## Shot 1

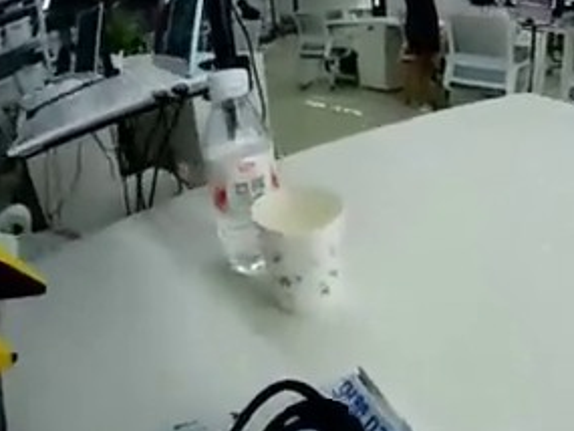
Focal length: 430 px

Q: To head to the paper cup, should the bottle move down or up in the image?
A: down
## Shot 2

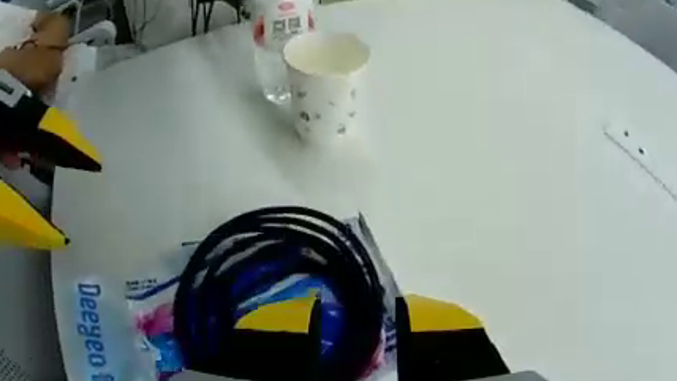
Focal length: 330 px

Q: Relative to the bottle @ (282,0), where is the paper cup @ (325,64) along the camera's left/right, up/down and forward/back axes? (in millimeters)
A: right by 36 millimeters / down by 56 millimeters / back by 1 millimeter
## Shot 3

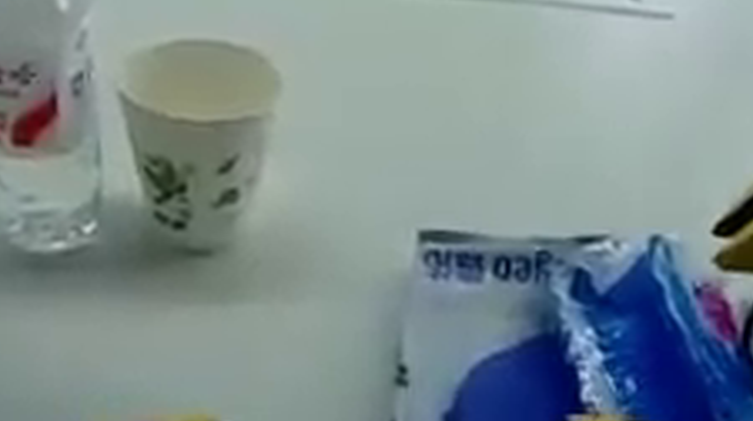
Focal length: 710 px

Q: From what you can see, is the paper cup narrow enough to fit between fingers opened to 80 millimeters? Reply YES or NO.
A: YES
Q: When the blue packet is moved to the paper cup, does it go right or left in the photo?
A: left
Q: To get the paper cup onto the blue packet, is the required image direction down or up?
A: down
